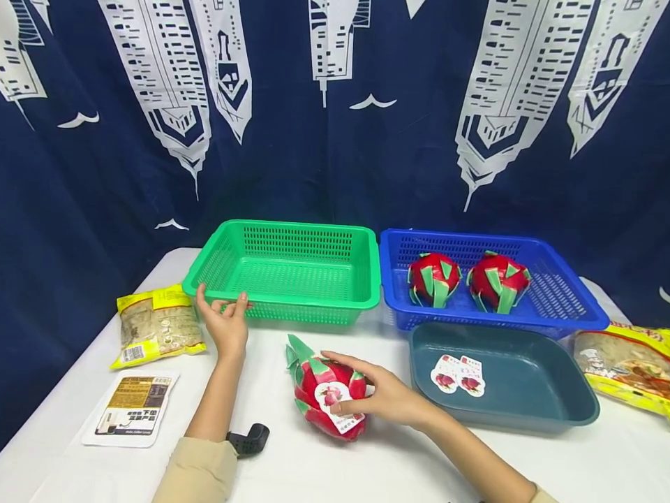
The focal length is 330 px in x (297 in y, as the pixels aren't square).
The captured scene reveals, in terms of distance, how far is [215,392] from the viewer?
1.437 ft

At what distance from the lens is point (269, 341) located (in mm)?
598

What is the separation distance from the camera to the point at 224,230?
71.4cm

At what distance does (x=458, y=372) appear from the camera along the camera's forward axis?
0.56 m

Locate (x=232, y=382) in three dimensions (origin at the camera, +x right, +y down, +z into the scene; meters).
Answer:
(-0.144, 0.204, 0.456)

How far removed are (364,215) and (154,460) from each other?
591 millimetres

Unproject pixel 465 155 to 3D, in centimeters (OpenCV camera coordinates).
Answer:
(23.6, -19.3, 62.2)

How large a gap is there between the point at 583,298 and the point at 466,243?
241 millimetres

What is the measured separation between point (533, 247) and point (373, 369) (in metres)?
0.50

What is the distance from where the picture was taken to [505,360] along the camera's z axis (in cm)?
58.6

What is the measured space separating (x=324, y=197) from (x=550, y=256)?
471 millimetres

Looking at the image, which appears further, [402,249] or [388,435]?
[402,249]

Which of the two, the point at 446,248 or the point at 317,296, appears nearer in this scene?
the point at 317,296

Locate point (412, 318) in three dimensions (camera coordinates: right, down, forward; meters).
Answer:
(0.135, 0.131, 0.595)

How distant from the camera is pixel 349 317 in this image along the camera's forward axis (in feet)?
2.03

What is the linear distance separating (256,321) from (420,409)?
0.35m

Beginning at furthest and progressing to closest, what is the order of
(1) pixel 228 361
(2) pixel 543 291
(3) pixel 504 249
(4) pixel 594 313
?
(3) pixel 504 249 > (2) pixel 543 291 > (4) pixel 594 313 > (1) pixel 228 361

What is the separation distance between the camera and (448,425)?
382 millimetres

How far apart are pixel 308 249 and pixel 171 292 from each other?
0.31 meters

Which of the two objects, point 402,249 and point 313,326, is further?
point 402,249

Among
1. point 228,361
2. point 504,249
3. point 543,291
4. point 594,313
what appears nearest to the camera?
point 228,361

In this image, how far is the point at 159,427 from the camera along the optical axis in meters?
0.45

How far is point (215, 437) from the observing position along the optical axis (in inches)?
15.51
